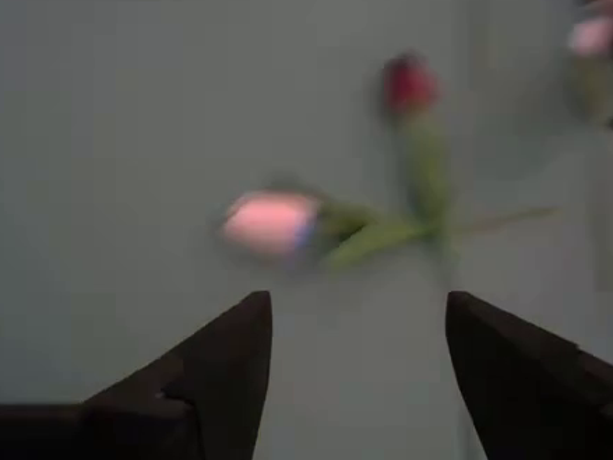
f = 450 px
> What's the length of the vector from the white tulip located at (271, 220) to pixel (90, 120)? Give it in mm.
about 115 millimetres
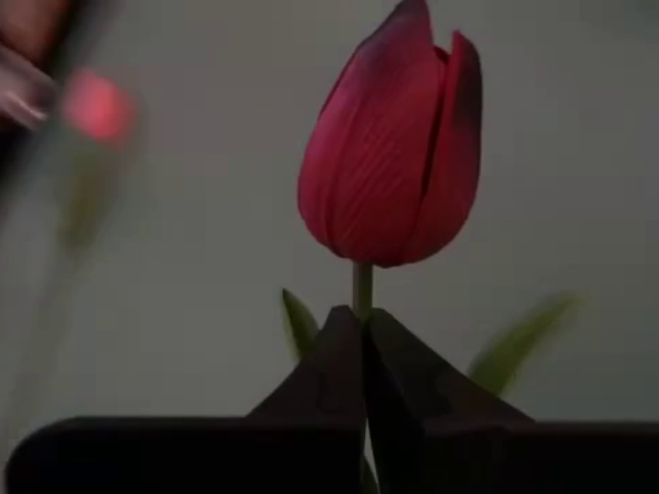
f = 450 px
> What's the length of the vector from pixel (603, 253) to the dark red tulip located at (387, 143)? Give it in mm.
about 143 millimetres
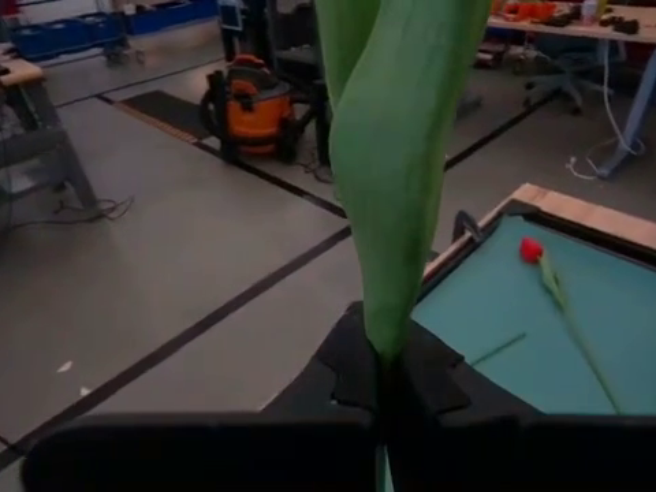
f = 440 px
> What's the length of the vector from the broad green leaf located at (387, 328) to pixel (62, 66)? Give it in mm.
about 6408 millimetres
